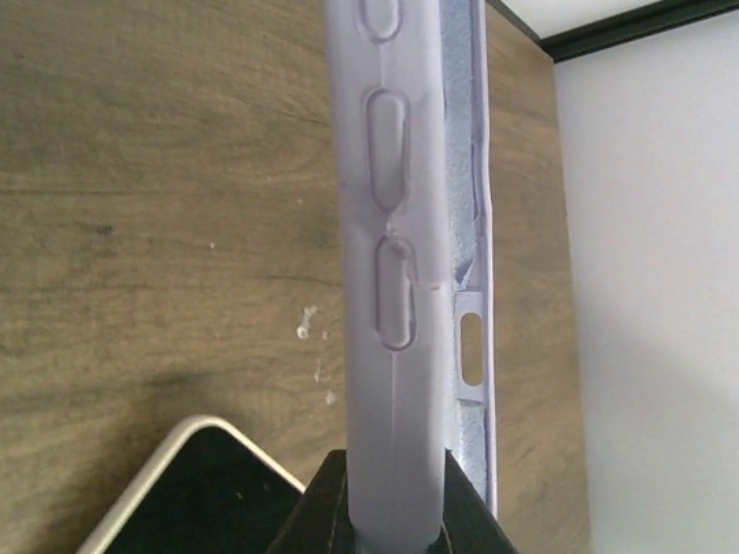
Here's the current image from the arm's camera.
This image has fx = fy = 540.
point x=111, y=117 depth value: 21.5 centimeters
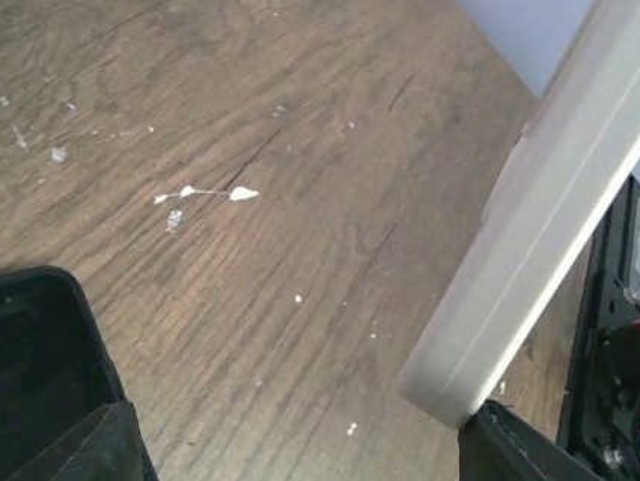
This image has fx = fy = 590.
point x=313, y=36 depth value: 45.3 centimeters
